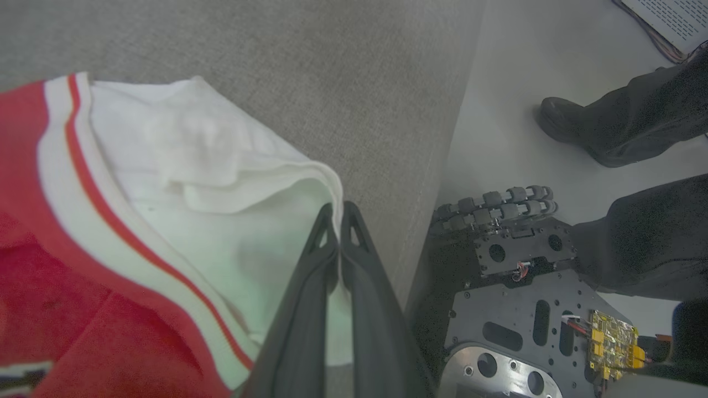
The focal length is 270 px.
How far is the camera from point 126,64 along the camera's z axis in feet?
0.386

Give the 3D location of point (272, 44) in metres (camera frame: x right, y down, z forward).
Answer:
(-0.043, -0.081, 0.148)

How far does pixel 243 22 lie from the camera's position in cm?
14.4

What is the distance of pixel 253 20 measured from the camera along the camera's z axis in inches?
5.76

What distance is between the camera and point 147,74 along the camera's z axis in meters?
0.120

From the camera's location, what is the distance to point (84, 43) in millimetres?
114

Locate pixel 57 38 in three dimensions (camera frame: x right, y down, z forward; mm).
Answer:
(-131, -68, 111)

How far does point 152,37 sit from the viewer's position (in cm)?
12.5

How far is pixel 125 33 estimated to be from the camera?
121 mm

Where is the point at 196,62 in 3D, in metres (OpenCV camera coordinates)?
(-0.075, -0.063, 0.129)

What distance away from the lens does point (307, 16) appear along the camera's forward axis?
158mm

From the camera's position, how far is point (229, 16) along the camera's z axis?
0.145 m
